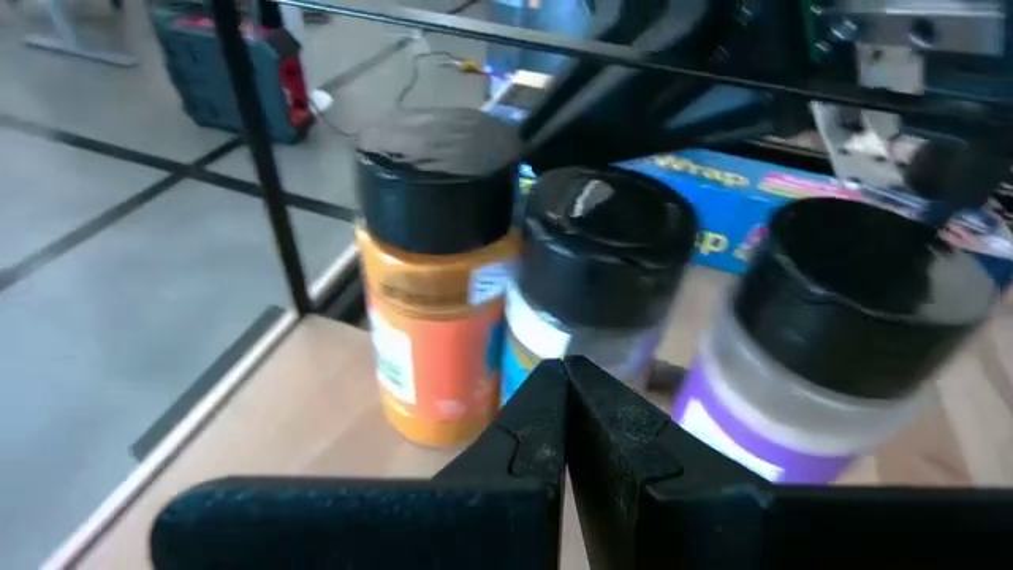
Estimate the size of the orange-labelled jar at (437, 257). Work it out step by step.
Actual size ≈ 11.2 cm
Endpoints: (437, 110), (437, 444)
Size in the image = 444 - 110 = 334 px
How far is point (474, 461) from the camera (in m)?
0.06
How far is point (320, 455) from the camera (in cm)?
18.3
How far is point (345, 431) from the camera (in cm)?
19.0
